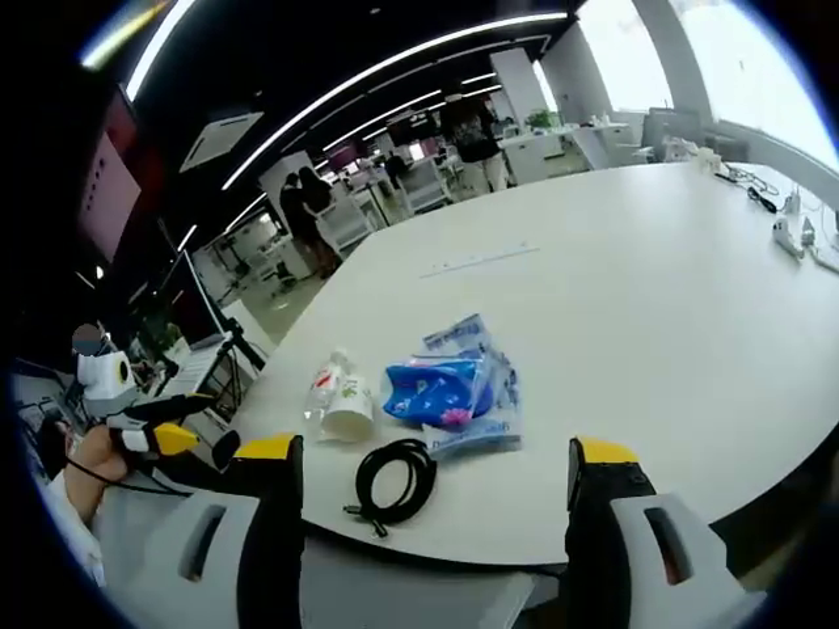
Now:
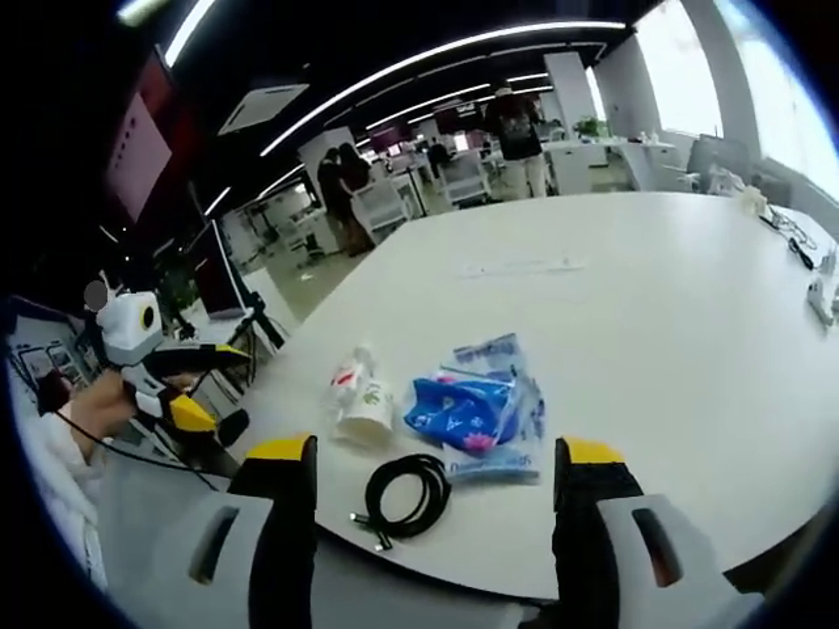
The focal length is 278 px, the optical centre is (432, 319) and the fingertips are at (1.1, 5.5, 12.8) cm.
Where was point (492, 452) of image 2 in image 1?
[470, 424]
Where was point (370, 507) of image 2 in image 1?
[361, 498]
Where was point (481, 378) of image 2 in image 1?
[452, 358]
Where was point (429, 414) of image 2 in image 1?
[406, 400]
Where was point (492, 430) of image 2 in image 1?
[466, 403]
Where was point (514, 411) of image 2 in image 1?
[486, 384]
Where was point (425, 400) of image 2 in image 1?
[401, 387]
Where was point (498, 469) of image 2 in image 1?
[478, 438]
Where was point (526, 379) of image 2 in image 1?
[495, 354]
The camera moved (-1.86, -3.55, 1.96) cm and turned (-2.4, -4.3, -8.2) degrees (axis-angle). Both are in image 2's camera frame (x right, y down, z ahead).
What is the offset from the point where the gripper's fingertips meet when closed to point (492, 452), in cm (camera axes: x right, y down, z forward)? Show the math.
In image 1: (470, 424)
Lens distortion: too large to triangulate
Depth ≈ 28.6 cm
Right of the camera ≈ 6.8 cm
Down from the camera ≈ 15.2 cm
Offset = (right, down, depth) - fingertips = (6.8, 15.2, 28.6) - (1.1, 5.5, 12.8) = (5.7, 9.7, 15.8) cm
Between the fingers? no
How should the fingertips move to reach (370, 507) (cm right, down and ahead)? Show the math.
In image 1: (361, 498)
Lens distortion: too large to triangulate
Depth ≈ 27.1 cm
Right of the camera ≈ -7.5 cm
Down from the camera ≈ 22.6 cm
Offset = (right, down, depth) - fingertips = (-7.5, 22.6, 27.1) - (1.1, 5.5, 12.8) = (-8.6, 17.1, 14.3) cm
Between the fingers? no
